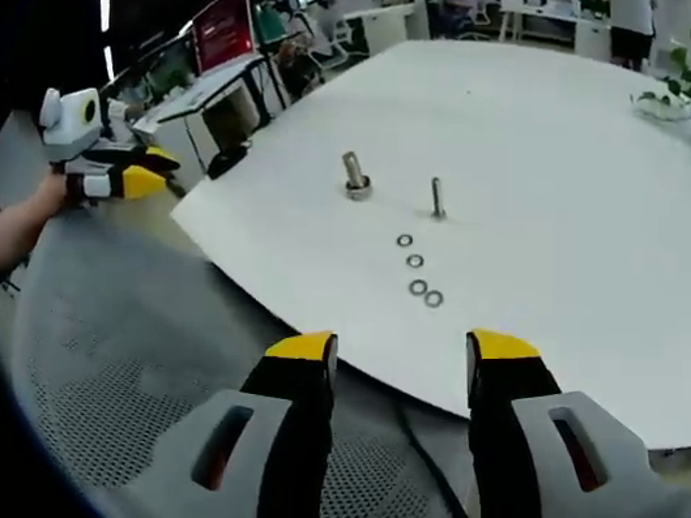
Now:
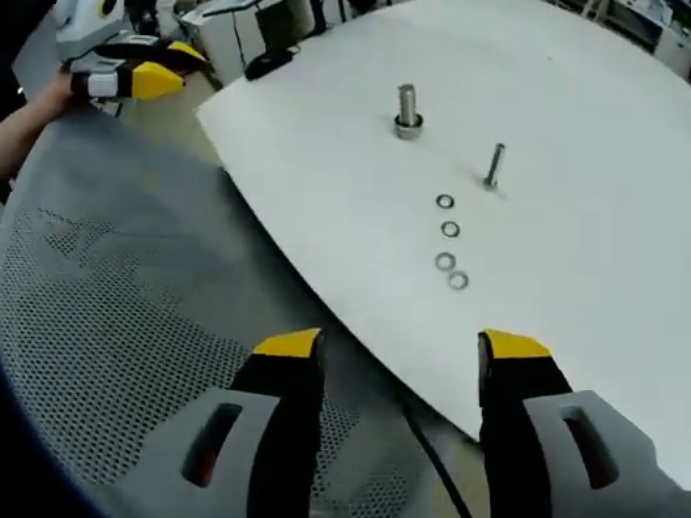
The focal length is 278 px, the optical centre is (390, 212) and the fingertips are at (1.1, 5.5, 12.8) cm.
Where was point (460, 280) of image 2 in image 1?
[435, 297]
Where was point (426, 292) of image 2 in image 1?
[408, 316]
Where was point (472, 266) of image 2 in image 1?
[442, 285]
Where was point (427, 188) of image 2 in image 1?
[386, 234]
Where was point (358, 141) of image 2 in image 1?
[319, 211]
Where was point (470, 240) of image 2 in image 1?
[436, 266]
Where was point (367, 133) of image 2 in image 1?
[324, 202]
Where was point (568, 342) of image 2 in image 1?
[555, 325]
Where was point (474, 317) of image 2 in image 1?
[458, 326]
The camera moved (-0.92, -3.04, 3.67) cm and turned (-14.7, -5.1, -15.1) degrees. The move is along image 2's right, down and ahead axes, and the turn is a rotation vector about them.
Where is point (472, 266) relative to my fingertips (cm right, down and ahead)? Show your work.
Match in image 1: (442, 285)
Lens distortion: small
Without the rotation = (442, 285) rotated by (14.7, 5.1, 15.1) degrees = (454, 227)
Parallax in y = 227 − 266 = -39 px
Pixels from centre = 227 − 212 = 15 px
Depth = (focal length × move down − pixels from centre × move ahead) / parallax = (278 × (-3.04) − 15 × 3.67) / (-39) = (-845.12 − 55.05) / (-39) = -900.17 / (-39) = 23.1 cm
Right of the camera ≈ 7.1 cm
Down from the camera ≈ 4.7 cm
From the fingertips = (right, down, depth) − fingertips = (7.1, 4.7, 23.1) − (1.1, 5.5, 12.8) = (6.0, -0.8, 10.3) cm
Between the fingers? no
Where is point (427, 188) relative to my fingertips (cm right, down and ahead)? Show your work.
Match in image 1: (386, 234)
Lens distortion: small
Without the rotation = (386, 234) rotated by (14.7, 5.1, 15.1) degrees = (415, 164)
Parallax in y = 164 − 188 = -24 px
Pixels from centre = 164 − 212 = -48 px
Depth = (focal length × move down − pixels from centre × move ahead) / parallax = (278 × (-3.04) − (-48) × 3.67) / (-24) = (-845.12 − (-176.16)) / (-24) = -668.96 / (-24) = 27.9 cm
Right of the camera = (x − centre x) × depth / focal length = (427 − 390) × 27.9 / 278 = 3.7 cm
Down from the camera = (y − centre y) × depth / focal length = (188 − 212) × 27.9 / 278 = -2.4 cm
From the fingertips = (right, down, depth) − fingertips = (3.7, -2.4, 27.9) − (1.1, 5.5, 12.8) = (2.6, -7.9, 15.1) cm
Between the fingers? no
